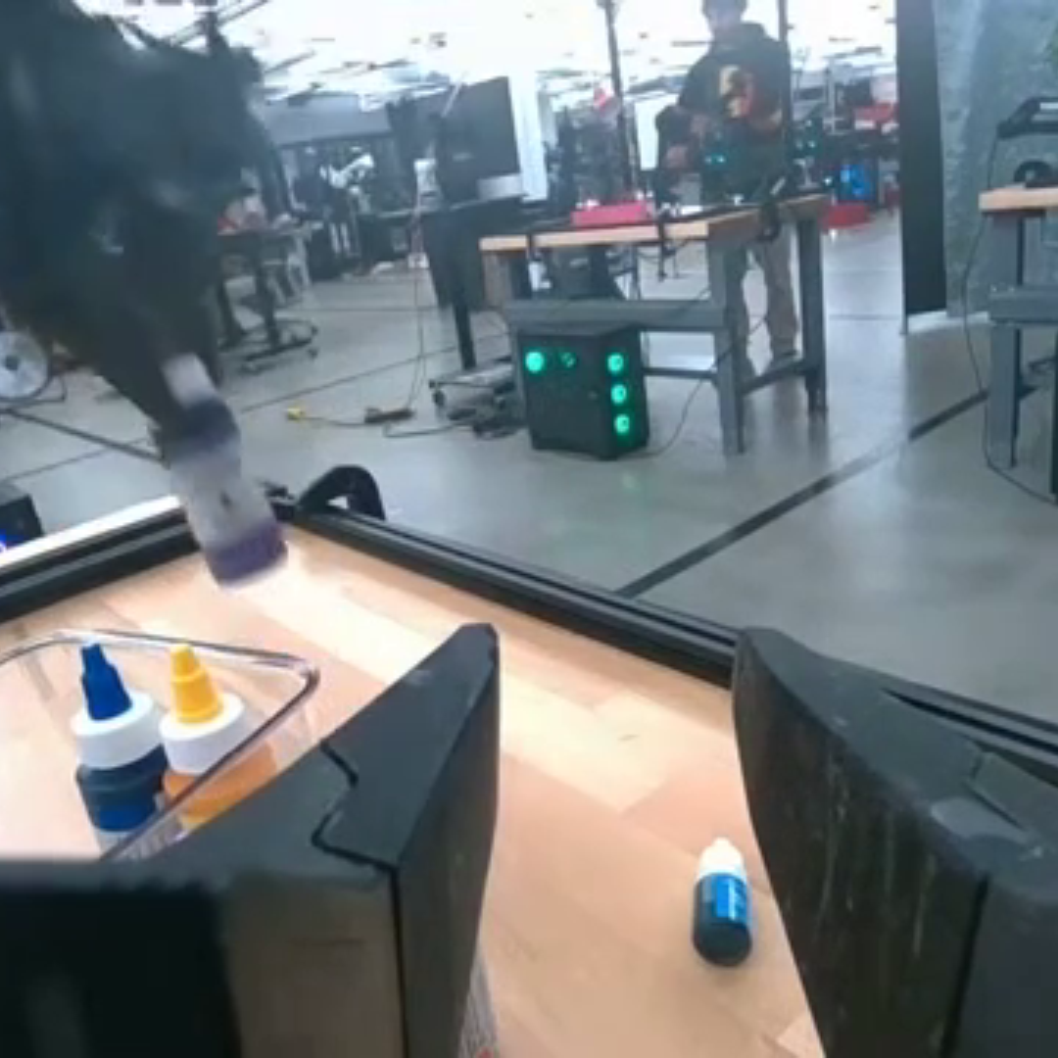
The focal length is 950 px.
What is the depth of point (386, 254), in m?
4.979
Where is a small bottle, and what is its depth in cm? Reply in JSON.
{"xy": [721, 894], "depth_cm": 31.0}
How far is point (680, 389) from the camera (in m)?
3.954
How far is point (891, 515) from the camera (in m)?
2.699
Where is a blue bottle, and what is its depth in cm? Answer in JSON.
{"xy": [116, 724], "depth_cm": 31.2}
